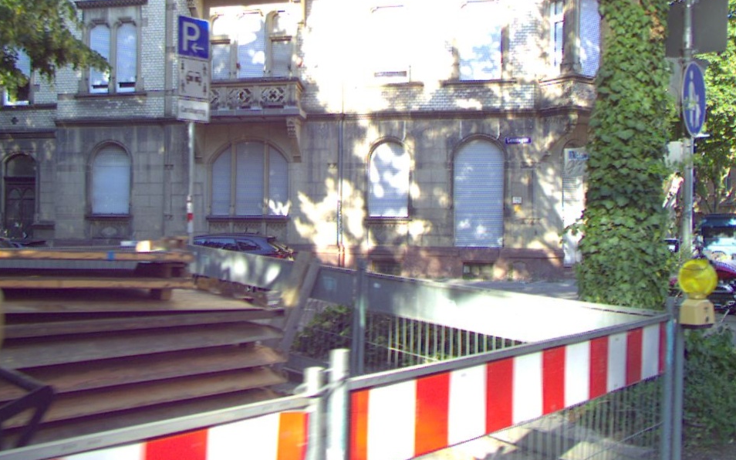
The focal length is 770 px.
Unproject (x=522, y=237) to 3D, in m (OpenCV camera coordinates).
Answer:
(4.06, 0.17, 21.26)

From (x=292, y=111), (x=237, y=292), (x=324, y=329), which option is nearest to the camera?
(x=237, y=292)

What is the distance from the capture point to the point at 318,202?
21.7 m

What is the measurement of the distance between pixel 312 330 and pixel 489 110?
14484 millimetres

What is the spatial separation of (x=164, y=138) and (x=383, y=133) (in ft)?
21.4

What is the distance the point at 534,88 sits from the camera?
69.4ft

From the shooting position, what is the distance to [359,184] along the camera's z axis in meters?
21.7

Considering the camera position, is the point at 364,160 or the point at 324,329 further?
the point at 364,160

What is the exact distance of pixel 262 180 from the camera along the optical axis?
22155 millimetres

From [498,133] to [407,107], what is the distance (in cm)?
252

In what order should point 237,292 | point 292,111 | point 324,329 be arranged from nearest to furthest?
1. point 237,292
2. point 324,329
3. point 292,111

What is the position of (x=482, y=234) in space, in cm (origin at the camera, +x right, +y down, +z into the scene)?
(307, 9, 2160)

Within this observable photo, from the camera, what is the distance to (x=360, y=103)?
71.1ft

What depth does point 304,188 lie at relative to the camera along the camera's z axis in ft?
71.6

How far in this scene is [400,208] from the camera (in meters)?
21.8

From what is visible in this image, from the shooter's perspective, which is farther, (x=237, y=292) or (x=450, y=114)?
(x=450, y=114)

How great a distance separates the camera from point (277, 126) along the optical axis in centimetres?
2185

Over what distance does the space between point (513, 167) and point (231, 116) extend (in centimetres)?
788

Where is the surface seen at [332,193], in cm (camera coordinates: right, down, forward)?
(-105, -101, 2171)

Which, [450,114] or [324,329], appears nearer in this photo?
[324,329]

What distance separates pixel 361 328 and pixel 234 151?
1551 centimetres

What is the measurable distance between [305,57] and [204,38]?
13928mm

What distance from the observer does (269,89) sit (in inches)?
823
